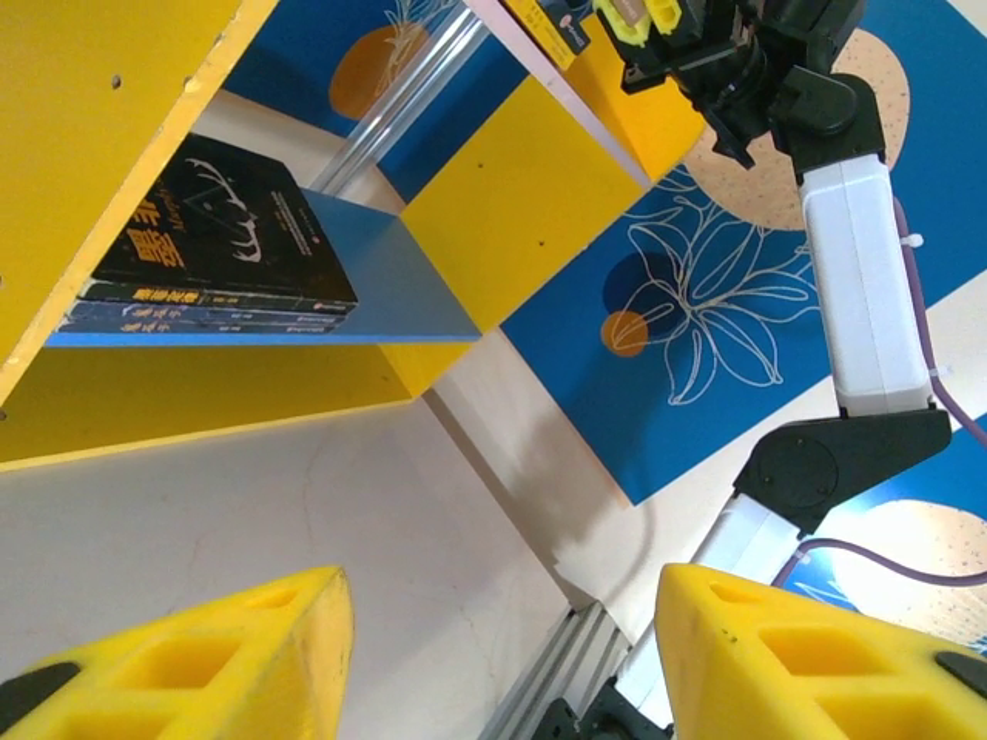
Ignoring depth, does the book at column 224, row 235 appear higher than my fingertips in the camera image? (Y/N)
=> Y.
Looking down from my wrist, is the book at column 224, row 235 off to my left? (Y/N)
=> Y.
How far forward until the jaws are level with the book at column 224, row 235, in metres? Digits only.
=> 0.324
